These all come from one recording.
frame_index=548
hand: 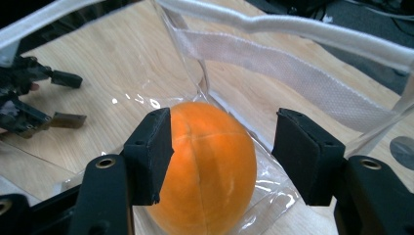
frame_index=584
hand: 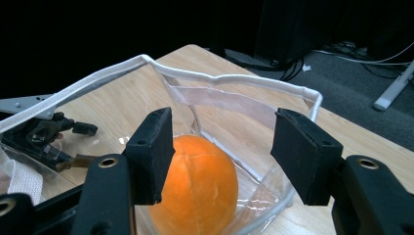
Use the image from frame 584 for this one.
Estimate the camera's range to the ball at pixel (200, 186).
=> about 21 cm
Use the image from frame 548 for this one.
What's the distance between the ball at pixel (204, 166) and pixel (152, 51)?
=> about 30 cm
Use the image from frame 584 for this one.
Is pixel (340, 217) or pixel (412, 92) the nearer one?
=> pixel (340, 217)
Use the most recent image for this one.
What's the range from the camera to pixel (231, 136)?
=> about 40 cm
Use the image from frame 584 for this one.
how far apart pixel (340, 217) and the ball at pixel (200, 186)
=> about 15 cm
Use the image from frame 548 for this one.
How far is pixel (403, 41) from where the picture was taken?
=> about 127 cm
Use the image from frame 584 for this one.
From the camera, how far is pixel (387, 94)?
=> about 128 cm
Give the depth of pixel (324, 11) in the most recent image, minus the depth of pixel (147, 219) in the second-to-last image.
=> 117 cm
